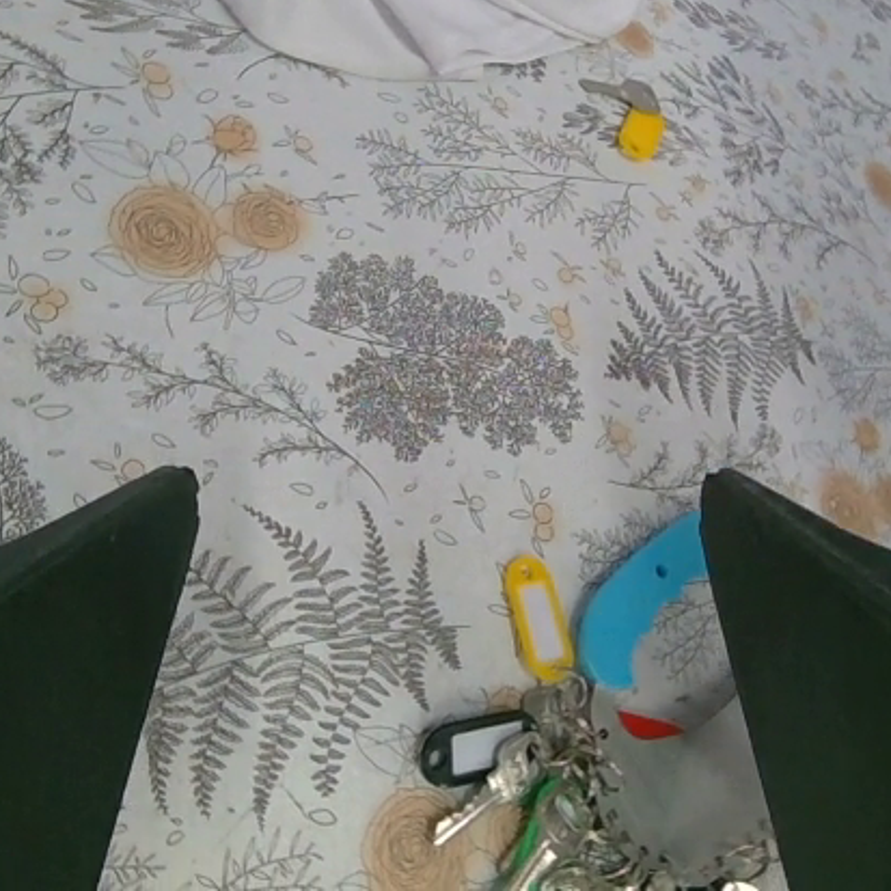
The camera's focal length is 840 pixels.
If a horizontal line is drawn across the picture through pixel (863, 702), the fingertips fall above it.
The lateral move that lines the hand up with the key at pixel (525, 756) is 2.6 centimetres right.
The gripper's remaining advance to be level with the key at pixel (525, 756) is 1.0 centimetres.
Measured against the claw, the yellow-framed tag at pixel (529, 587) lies right.
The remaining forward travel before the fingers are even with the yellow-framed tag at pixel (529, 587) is 7.0 centimetres.
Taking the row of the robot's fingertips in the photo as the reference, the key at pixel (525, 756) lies below it.
